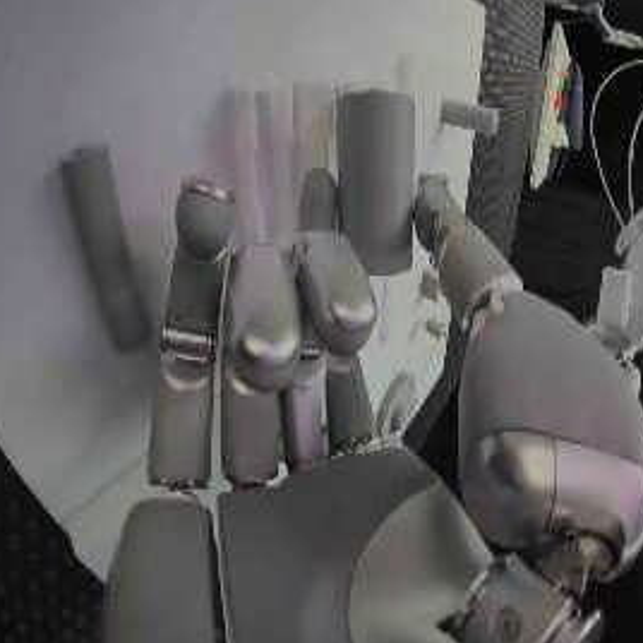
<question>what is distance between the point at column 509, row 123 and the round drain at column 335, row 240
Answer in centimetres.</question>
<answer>no round drain visible</answer>
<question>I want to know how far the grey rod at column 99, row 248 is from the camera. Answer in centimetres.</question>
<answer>approx. 8.4 cm</answer>
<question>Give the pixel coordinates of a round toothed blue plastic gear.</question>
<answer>not in the image</answer>
